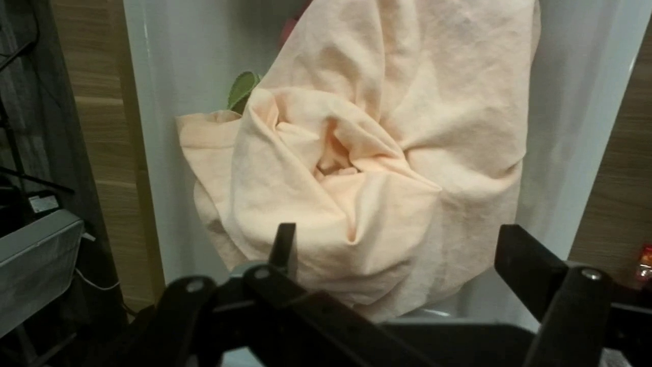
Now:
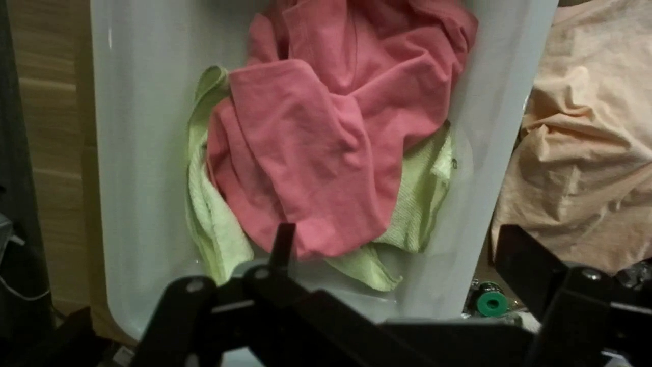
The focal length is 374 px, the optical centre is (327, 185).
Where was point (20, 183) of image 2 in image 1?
[85, 185]
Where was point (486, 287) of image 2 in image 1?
hidden
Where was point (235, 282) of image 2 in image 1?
on the gripper
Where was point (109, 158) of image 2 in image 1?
[160, 193]
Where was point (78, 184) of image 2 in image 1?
[135, 192]
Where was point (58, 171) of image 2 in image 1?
[116, 181]
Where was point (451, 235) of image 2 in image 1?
hidden
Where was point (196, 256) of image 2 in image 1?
hidden
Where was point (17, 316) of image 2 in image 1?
[95, 305]
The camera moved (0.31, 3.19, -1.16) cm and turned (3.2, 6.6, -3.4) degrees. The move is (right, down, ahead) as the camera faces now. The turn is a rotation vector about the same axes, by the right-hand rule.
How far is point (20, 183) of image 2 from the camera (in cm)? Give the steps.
Same point in image 1: (85, 185)
Lens distortion: small
Corrected for the turn = (85, 185) rotated by (-3.2, -6.6, 3.4) degrees = (18, 190)
Parallax in y = 190 - 183 = 7 px, too small to triangulate
Estimated depth: about 163.2 cm
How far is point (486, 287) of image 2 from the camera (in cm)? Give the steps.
Same point in image 1: hidden, so can't triangulate
Estimated depth: about 62.8 cm
